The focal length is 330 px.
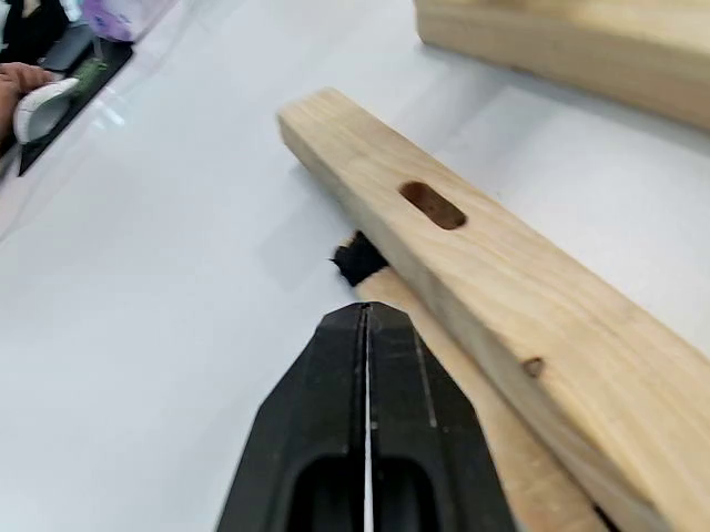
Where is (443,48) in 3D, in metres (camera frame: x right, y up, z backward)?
(0.041, 0.123, -0.170)

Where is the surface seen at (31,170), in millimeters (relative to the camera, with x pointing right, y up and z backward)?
(-444, 161, -446)

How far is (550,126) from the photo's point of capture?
127mm

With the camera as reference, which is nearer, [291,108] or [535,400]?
[535,400]

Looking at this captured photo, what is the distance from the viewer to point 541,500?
78mm

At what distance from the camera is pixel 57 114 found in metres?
0.479

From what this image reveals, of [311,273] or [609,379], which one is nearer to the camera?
[609,379]

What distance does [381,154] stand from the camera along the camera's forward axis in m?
0.135

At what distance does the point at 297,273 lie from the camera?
15.5cm

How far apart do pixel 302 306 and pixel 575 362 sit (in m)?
0.102

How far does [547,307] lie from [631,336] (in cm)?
1.8

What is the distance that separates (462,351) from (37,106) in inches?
26.06

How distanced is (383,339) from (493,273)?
42 millimetres

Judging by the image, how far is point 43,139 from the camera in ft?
1.551

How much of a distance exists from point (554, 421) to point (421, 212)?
0.236 feet

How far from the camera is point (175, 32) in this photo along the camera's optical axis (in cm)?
39.9

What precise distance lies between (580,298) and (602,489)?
1.71 inches

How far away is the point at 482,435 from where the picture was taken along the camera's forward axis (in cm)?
5.6

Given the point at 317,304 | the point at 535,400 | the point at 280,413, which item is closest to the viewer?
the point at 280,413

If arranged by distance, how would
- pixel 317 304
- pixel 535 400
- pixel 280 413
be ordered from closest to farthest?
1. pixel 280 413
2. pixel 535 400
3. pixel 317 304

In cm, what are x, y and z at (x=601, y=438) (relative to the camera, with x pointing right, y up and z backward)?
(5.0, -3.1, -7.0)

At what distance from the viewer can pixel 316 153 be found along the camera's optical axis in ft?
0.478
